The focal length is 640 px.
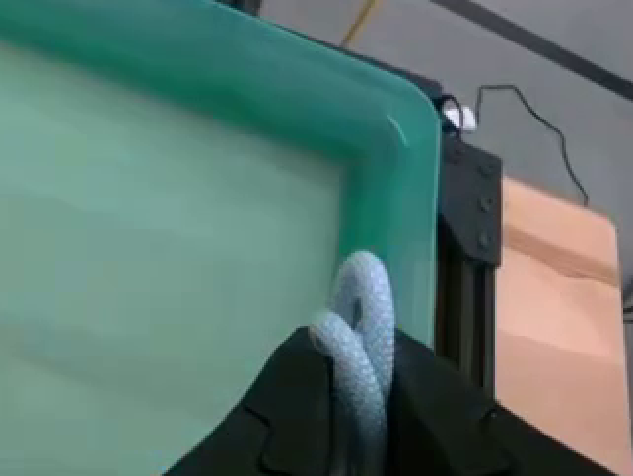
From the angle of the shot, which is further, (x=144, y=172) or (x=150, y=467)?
(x=144, y=172)

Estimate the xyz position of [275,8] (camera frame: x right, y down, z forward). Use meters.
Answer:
(-0.096, -0.511, 1.422)

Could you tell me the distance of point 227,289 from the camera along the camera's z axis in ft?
0.840

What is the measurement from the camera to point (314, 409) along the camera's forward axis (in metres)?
0.072

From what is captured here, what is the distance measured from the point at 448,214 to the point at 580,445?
0.462 ft

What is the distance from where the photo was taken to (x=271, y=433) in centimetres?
6.6

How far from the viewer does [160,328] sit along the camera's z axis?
0.781ft

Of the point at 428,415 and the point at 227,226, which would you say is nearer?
the point at 428,415

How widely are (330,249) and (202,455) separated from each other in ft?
0.727

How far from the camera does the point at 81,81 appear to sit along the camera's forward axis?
25.3cm

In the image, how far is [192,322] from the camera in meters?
0.245

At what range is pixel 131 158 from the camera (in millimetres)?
254

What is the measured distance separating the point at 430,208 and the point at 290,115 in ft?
0.239

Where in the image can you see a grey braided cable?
[359, 326]

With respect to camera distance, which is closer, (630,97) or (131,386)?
(131,386)

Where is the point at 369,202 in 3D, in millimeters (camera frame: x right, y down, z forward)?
(22, -15, 278)

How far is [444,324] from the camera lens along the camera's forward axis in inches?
10.79

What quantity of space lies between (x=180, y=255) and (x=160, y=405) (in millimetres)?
59
